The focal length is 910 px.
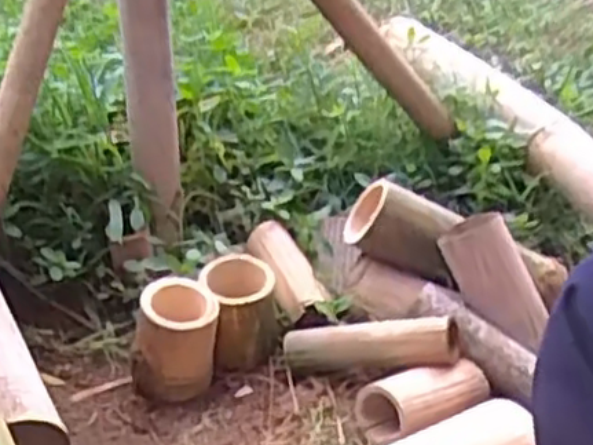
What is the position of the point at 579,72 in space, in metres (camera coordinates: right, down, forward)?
(0.404, -0.213, 1.381)

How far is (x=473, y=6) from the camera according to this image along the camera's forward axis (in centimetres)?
158.7

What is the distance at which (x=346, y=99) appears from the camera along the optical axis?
1.209m

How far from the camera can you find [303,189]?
1.113 m

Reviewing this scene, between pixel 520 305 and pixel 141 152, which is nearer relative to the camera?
pixel 520 305

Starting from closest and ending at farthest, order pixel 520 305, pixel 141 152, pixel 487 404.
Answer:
pixel 487 404 < pixel 520 305 < pixel 141 152

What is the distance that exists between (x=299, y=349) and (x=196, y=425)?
5.33 inches

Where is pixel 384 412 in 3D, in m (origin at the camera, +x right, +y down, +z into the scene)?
(0.082, 0.179, 0.857)

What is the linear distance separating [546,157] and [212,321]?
476 mm

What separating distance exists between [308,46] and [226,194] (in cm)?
30.8

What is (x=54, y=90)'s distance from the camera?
3.428ft

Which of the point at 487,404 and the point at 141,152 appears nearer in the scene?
the point at 487,404

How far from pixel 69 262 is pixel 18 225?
0.085 meters

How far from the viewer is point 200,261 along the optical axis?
3.179 feet

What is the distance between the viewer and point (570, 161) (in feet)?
3.584

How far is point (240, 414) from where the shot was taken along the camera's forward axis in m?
0.896

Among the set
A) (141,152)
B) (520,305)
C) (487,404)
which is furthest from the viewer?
(141,152)

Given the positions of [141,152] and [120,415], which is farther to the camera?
[141,152]

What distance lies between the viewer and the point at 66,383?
3.032 ft

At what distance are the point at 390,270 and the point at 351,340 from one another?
103 millimetres

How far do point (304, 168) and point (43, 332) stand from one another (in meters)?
0.368

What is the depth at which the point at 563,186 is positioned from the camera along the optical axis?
1.084 meters

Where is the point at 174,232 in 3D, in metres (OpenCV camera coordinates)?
(-0.141, 0.011, 1.038)
